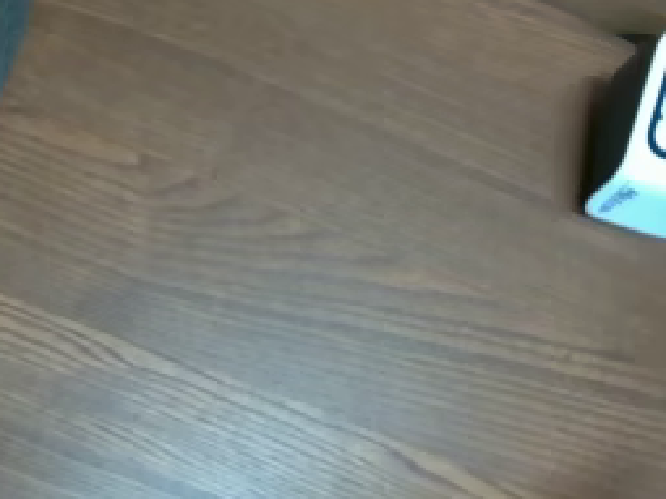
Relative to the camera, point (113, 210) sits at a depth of 539 mm.
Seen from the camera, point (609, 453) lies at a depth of 599 mm.
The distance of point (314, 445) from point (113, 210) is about 198 mm.
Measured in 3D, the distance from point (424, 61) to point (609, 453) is 309 mm.
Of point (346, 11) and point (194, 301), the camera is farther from point (346, 11).
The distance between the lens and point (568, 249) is 642 mm.
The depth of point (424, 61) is 656 mm.
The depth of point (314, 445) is 531 mm.
